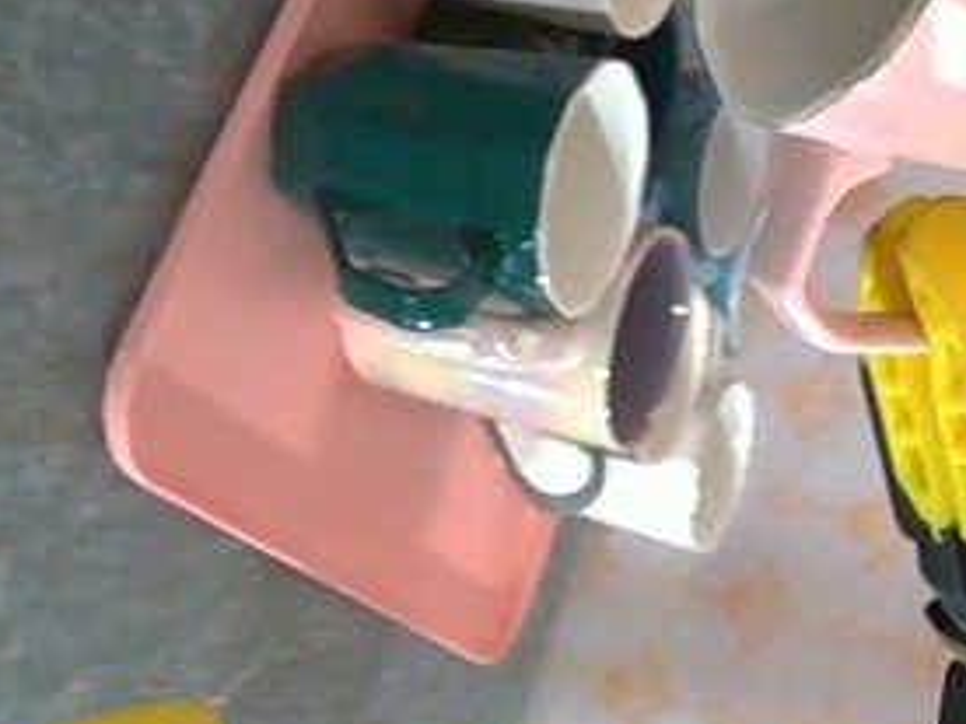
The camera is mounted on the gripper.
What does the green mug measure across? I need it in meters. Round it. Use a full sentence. The real-world width of the green mug is close to 0.13 m.
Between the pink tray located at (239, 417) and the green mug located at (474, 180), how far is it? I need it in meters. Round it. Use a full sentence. The distance of the green mug located at (474, 180) from the pink tray located at (239, 417) is about 0.13 m.
